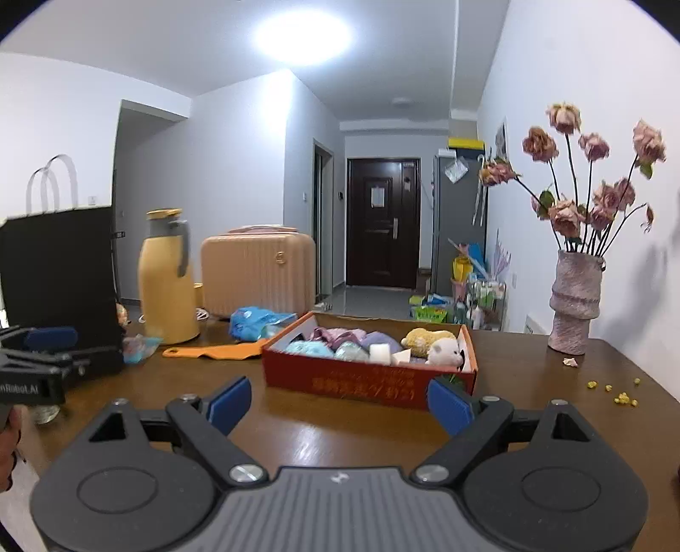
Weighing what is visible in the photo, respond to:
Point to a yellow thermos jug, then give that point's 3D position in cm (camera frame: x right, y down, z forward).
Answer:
(168, 276), at (-38.8, -6.6, 63.3)

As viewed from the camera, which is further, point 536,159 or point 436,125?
point 436,125

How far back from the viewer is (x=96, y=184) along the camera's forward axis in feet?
6.850

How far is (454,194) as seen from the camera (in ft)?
9.674

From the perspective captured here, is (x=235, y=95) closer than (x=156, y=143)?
Yes

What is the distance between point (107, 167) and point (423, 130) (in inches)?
169.83

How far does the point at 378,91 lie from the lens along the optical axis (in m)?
3.255

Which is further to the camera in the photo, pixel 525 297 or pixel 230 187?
pixel 230 187

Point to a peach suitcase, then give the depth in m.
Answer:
[259,272], 0.790 m

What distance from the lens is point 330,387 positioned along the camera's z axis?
18.64 inches

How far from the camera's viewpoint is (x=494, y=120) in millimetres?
2205

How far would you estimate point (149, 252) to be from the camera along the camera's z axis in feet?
2.032

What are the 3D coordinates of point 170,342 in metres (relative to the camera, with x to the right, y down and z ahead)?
(-0.402, 0.087, 0.665)

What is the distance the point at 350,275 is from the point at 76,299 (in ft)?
15.988

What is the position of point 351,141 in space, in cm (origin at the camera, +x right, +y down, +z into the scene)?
(17.0, -272.5, 472.0)

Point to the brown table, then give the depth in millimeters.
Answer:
[340, 442], 375 millimeters

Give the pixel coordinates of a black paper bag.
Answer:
(55, 263)

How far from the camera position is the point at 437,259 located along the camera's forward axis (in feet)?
10.424

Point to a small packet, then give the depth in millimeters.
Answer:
(140,346), 585 millimeters

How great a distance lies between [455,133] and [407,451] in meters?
4.023

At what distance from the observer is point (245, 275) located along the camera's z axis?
0.801 m

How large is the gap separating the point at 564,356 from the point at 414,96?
3882 millimetres

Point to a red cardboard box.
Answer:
(366, 382)
